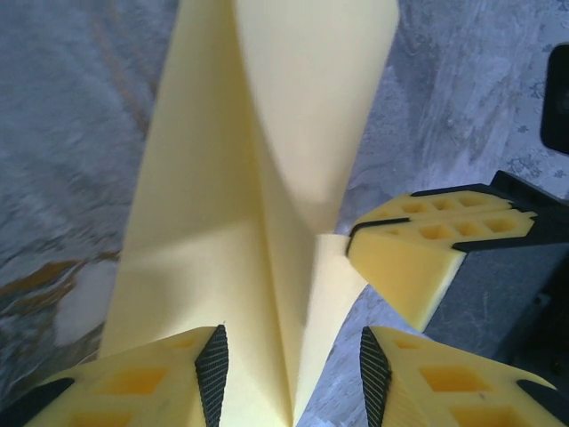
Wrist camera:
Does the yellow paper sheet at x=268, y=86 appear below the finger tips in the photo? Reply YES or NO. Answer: NO.
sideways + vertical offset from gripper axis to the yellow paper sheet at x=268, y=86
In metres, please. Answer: 0.008 metres to the left, 0.062 metres up.
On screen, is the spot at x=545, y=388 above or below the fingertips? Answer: Below.
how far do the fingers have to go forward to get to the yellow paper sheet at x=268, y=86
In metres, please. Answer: Approx. 0.037 metres.
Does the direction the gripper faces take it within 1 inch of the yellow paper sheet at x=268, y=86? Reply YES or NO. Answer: NO.
